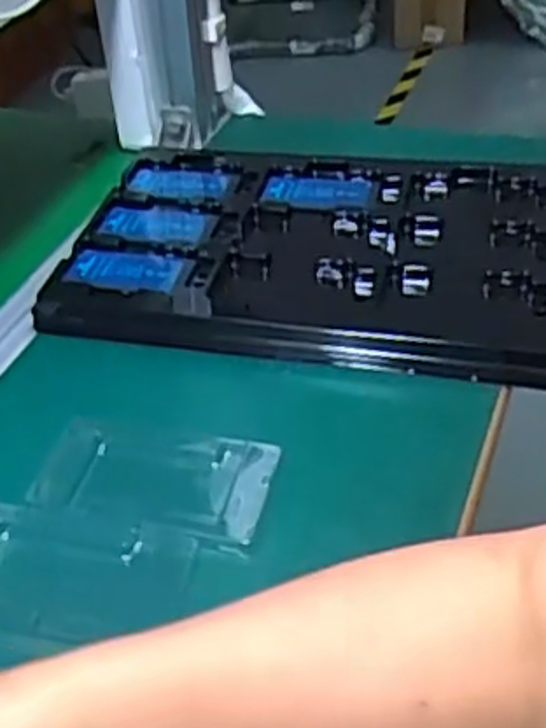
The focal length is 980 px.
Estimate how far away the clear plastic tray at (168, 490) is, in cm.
53.8
